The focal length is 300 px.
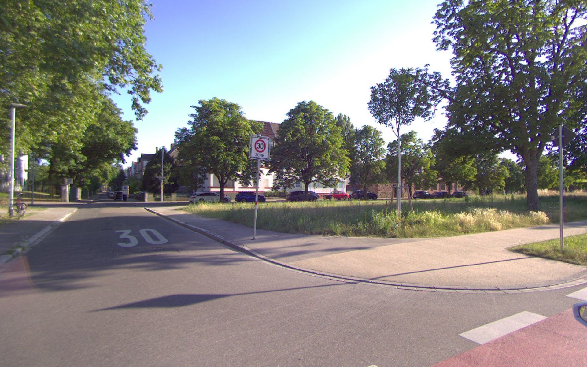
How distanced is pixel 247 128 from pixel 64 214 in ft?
68.2

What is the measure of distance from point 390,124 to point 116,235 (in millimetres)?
10439

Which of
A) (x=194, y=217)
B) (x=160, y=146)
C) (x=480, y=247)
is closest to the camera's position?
(x=480, y=247)

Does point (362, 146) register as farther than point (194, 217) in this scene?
Yes

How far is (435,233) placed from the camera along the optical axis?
969 cm

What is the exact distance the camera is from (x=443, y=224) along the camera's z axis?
10913 millimetres

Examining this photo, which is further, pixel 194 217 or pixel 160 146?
pixel 160 146

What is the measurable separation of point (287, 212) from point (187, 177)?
19475 millimetres

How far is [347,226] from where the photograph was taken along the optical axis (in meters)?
9.97

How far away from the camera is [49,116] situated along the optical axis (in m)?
18.1

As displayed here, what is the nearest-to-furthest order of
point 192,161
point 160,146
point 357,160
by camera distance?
point 192,161, point 357,160, point 160,146

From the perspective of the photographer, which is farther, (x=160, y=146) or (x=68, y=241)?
(x=160, y=146)

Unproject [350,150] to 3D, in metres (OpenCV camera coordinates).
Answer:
(7.77, -4.90, 42.94)

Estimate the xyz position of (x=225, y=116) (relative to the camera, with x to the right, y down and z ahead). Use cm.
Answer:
(-754, -709, 3241)

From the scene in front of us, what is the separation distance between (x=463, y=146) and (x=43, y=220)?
22227mm

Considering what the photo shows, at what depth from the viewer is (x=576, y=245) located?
7734mm

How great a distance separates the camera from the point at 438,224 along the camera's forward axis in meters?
10.7

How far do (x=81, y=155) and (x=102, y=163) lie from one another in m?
14.1

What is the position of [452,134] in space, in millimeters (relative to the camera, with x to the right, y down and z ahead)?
(8786, -2756, 16912)

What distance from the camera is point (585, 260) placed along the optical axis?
6365 mm

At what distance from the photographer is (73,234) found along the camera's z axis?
9.86 metres

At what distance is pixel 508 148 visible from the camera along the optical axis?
1735 cm

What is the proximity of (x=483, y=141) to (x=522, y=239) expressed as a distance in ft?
33.0
